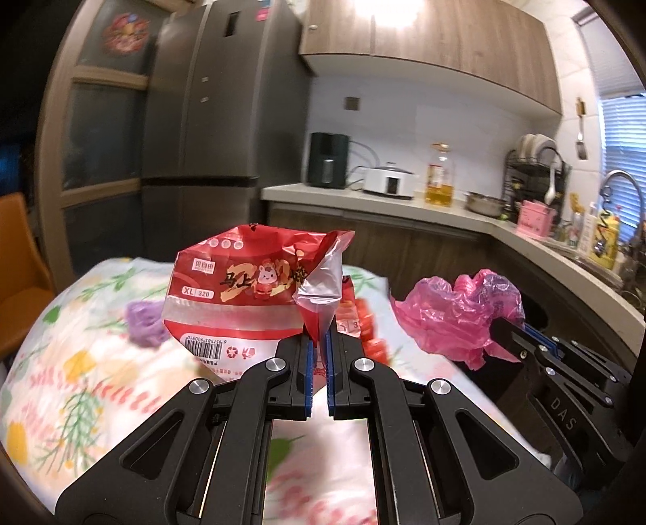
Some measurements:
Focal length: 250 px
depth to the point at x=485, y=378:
31.5 centimetres
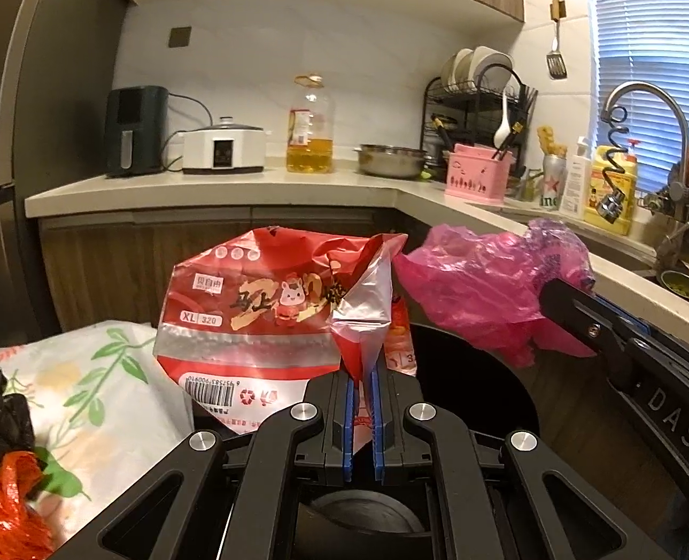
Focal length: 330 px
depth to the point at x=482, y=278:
13.0 centimetres
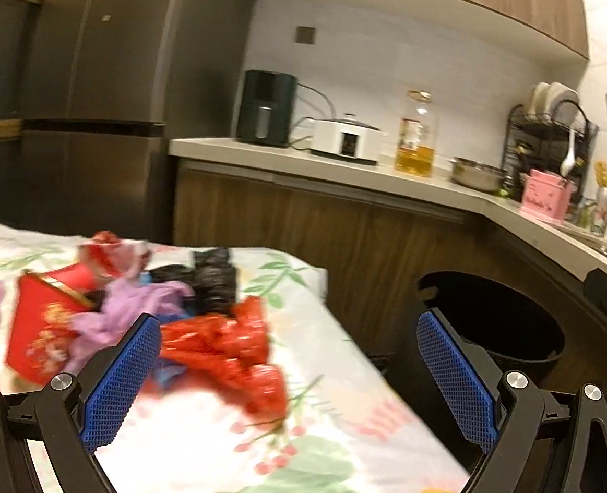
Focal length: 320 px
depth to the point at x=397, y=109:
128.7 centimetres
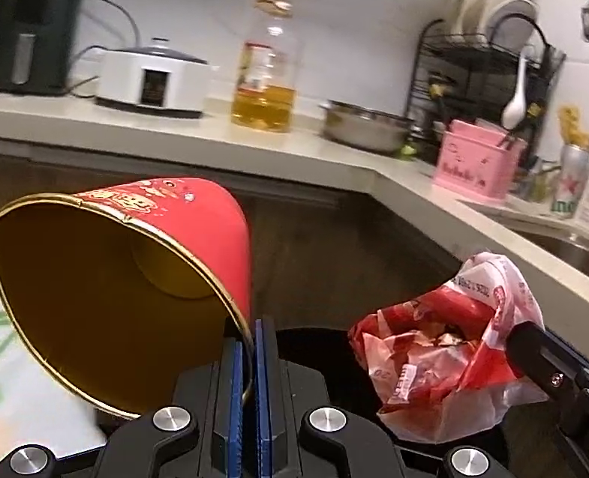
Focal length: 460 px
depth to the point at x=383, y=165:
94.1 centimetres
